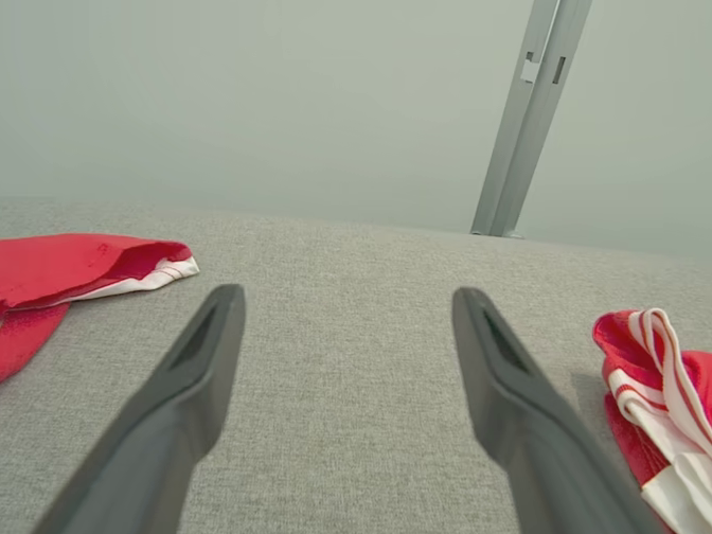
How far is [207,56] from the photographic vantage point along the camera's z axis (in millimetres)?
659

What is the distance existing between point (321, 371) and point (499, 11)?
0.576 m

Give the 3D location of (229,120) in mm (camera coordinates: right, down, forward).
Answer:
(-174, -202, 702)

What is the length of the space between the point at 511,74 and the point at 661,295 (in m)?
0.400

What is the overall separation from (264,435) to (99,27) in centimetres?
61.7

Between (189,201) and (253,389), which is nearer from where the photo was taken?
(253,389)

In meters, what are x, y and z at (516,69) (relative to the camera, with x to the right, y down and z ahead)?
(0.213, -0.263, 0.701)

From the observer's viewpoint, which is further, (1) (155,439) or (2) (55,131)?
(2) (55,131)

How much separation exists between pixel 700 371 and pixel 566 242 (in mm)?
603

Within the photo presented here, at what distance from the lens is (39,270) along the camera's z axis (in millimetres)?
279

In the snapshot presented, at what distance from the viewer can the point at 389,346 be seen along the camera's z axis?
30.4 centimetres

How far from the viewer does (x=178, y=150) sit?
2.353 feet

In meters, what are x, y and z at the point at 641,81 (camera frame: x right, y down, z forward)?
(0.389, -0.254, 0.725)

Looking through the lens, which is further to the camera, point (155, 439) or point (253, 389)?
point (253, 389)

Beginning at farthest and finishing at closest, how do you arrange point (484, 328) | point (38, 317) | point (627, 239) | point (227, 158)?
point (627, 239) → point (227, 158) → point (38, 317) → point (484, 328)

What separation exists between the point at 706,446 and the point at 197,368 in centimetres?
22.7

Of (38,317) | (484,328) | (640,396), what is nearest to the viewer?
(484,328)

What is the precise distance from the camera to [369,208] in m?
0.782

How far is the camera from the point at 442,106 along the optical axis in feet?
2.348

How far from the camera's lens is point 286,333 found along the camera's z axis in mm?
301

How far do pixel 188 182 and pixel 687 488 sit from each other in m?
0.685

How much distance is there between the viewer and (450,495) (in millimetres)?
226

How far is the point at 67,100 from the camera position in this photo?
0.670 meters
